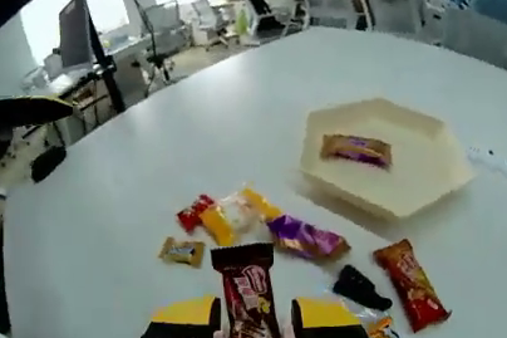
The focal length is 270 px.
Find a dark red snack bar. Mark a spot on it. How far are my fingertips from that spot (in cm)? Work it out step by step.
Where the fingertips would meet: pixel (279, 284), depth ≈ 12.8 cm
Dark red snack bar: pixel (191, 215), depth ≈ 25.4 cm
Forward = object depth - fingertip depth = 25.4 - 12.8 = 12.6 cm
Right of the fingertips ≈ -7.7 cm
Down from the fingertips ≈ -1.6 cm
Total distance = √(forward² + right² + down²) = √(12.6² + (-7.7)² + (-1.6)²) = 14.9 cm
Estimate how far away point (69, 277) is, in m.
0.186
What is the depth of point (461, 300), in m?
0.170
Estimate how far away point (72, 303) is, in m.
0.166
